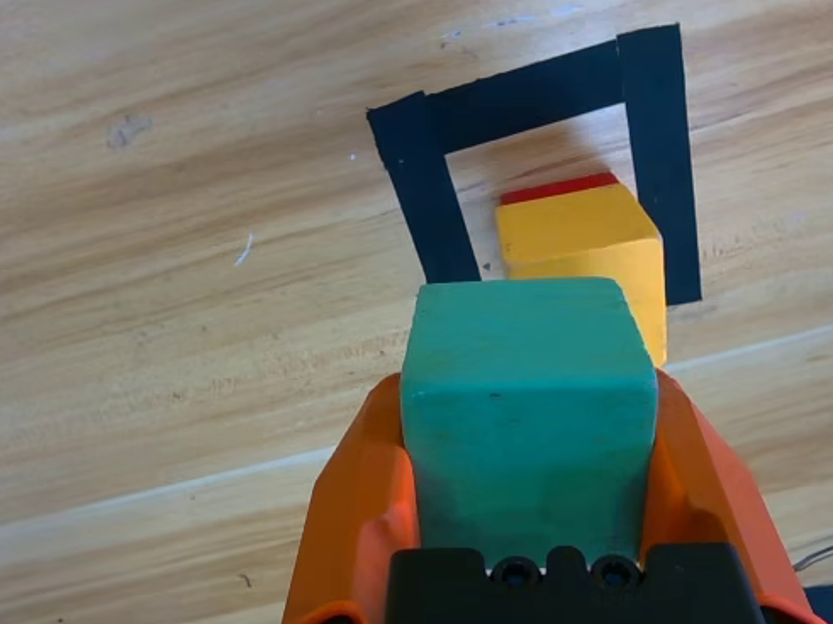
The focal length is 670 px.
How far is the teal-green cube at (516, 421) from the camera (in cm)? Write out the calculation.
Actual span: about 4.0 cm
Edges: (404, 428), (655, 414)
Span in the image = sqrt((655 - 404)^2 + (428 - 414)^2) = 251 px
Depth = focal length * actual span / span in the image = 670 * 4.0 / 251 = 10.7 cm
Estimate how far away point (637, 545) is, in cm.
12.2
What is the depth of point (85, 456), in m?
0.288
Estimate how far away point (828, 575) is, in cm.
36.2
